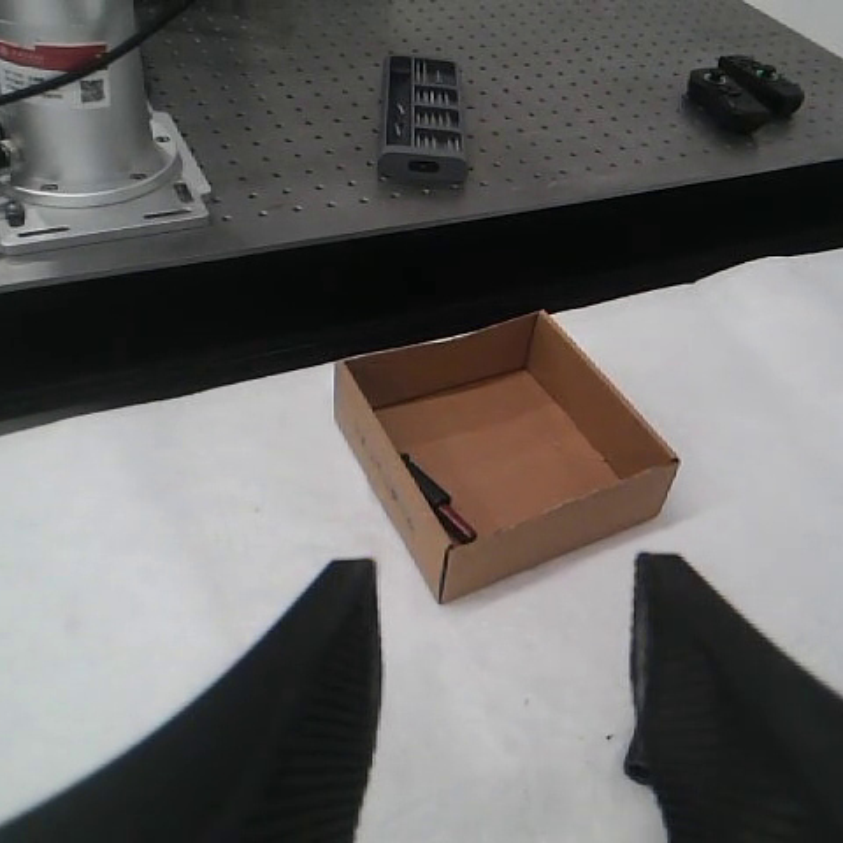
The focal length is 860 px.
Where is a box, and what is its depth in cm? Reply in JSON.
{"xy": [392, 453], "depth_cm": 45.7}
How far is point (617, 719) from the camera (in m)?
0.418
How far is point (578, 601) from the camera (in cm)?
46.4
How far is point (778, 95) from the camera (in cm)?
80.8
